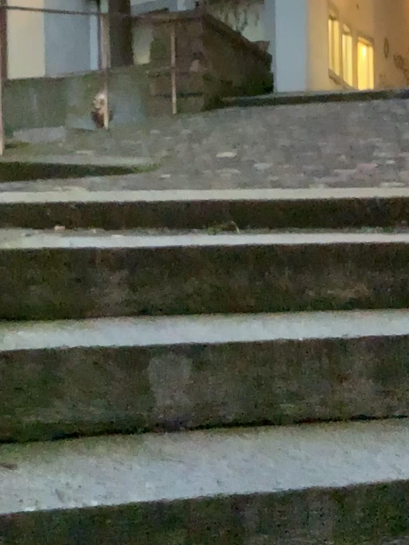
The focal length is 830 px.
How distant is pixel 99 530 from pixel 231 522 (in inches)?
8.3

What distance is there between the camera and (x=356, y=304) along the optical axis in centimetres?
201

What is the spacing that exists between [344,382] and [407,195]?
1159mm

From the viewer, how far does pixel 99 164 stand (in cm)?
385

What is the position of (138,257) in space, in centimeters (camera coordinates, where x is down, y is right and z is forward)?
(-3, -16, 200)

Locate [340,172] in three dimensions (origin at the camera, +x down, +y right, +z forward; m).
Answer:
(-0.39, 0.53, 3.23)

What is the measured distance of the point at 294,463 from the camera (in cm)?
145

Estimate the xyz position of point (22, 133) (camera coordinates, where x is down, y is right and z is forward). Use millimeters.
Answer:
(-764, -1008, 4501)

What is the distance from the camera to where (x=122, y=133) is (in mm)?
4571

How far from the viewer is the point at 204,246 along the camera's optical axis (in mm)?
1991

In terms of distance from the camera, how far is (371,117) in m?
4.51

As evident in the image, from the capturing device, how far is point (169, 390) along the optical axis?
1656 mm

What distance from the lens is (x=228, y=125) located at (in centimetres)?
454

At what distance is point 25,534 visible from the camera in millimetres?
1268

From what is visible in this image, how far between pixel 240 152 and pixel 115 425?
8.00 feet
